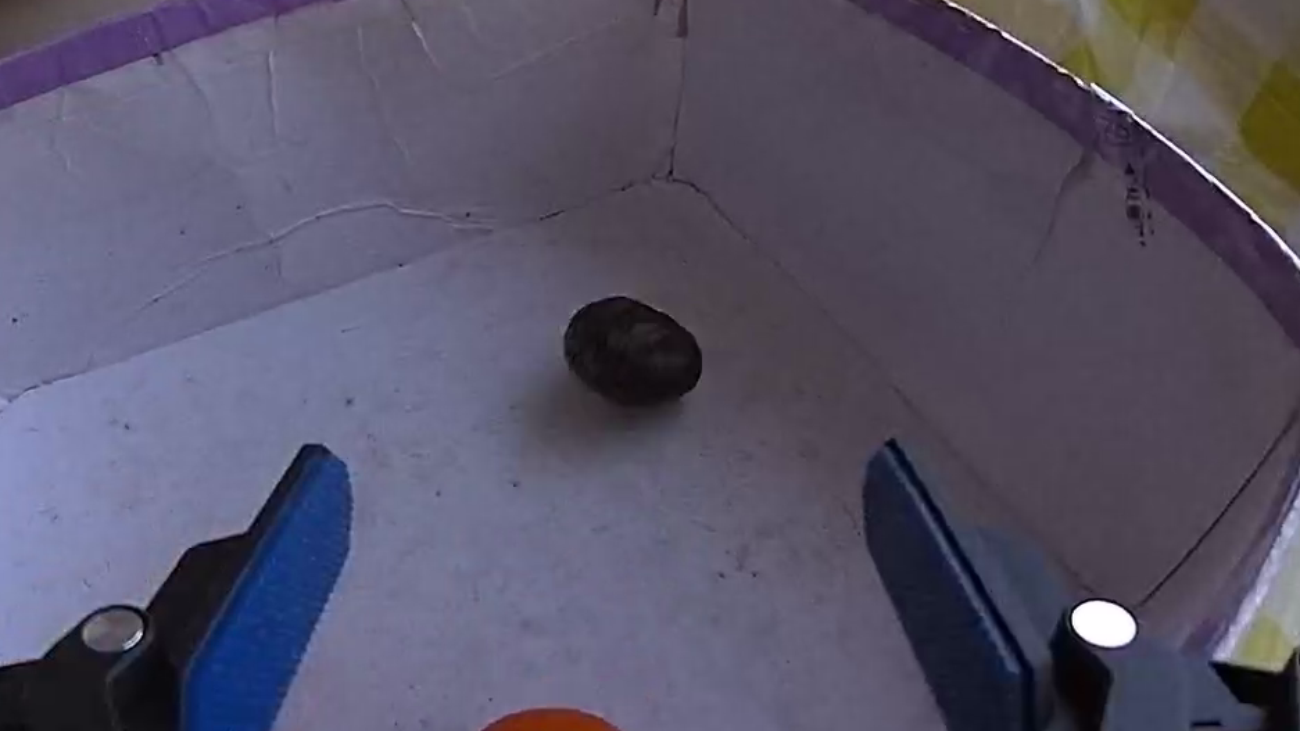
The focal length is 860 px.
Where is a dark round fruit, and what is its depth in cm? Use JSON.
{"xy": [631, 351], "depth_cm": 25.0}
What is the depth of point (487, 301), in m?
0.297
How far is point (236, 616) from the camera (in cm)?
7.5
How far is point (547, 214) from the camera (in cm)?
33.1
